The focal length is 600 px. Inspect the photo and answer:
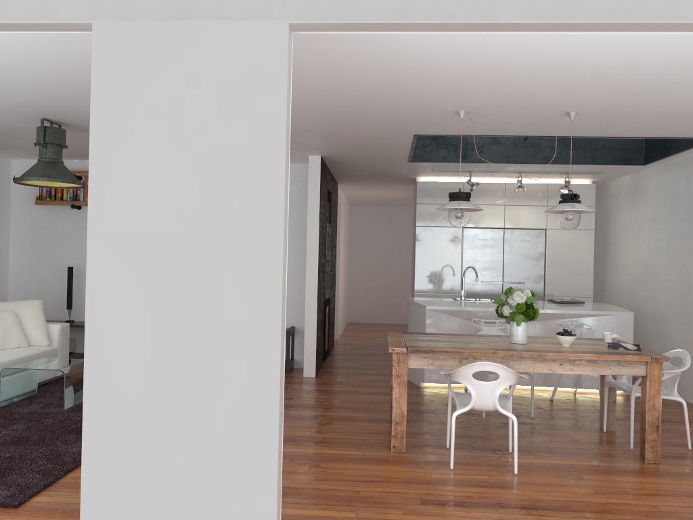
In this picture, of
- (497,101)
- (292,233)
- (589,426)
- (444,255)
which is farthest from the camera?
(444,255)

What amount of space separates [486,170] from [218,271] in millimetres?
5714

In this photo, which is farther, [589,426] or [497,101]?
[589,426]

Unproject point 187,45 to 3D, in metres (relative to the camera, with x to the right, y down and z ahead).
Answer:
(-0.63, -0.85, 2.37)

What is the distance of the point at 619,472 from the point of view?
12.8ft

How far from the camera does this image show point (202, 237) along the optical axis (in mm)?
2367

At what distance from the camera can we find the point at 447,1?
7.89 ft

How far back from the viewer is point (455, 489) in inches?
139

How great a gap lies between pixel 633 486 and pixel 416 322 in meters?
3.16

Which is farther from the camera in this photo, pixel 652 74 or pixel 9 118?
pixel 9 118

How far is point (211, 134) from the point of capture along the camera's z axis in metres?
2.37

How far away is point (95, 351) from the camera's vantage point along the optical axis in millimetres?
2393

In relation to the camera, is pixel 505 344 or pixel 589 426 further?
pixel 589 426

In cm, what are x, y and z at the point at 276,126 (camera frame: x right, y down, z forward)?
(-27, -52, 235)

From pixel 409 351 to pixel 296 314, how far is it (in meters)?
3.37

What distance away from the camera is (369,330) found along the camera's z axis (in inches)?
451

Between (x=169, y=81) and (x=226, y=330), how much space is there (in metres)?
1.01

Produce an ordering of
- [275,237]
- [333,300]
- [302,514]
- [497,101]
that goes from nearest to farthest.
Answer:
[275,237] → [302,514] → [497,101] → [333,300]

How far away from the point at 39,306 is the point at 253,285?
4752mm

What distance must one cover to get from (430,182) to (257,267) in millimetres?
6161

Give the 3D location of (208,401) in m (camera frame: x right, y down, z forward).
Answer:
(-0.54, 0.56, 2.36)

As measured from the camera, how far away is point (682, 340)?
20.2 ft

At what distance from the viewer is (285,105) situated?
7.70ft
